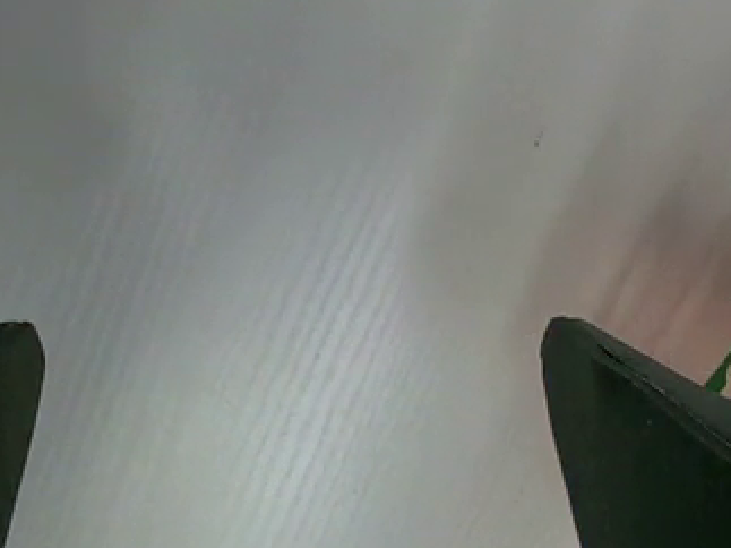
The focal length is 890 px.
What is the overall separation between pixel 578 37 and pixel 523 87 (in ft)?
0.082

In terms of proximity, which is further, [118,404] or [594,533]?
[118,404]

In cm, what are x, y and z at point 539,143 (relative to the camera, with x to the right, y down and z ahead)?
(5.6, -4.3, 29.2)

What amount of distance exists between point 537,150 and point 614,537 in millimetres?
187

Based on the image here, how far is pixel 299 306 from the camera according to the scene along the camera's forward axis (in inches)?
10.77

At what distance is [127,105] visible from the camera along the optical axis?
0.242 metres

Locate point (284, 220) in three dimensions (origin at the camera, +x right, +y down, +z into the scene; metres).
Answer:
(-0.025, -0.016, 0.266)

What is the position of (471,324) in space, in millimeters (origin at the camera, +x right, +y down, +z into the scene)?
(34, 16, 297)

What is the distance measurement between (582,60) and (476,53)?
0.039 meters

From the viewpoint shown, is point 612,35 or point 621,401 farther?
point 612,35

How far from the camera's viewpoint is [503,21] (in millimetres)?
279

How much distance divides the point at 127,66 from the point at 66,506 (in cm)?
13.1

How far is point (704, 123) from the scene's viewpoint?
31.4 cm

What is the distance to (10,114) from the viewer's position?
9.11 inches

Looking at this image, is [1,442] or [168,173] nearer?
[1,442]

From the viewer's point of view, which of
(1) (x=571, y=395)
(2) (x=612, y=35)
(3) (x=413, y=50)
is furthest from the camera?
(2) (x=612, y=35)

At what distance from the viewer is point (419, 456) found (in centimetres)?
30.0

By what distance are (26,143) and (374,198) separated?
105 millimetres

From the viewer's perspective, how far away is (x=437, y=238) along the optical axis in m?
0.286

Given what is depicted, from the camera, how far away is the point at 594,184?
11.92 inches

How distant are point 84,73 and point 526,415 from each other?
0.184 meters

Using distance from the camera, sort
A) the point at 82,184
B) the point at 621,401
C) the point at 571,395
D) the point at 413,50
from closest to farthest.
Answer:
the point at 621,401 → the point at 571,395 → the point at 82,184 → the point at 413,50

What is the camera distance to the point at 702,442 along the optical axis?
0.096m
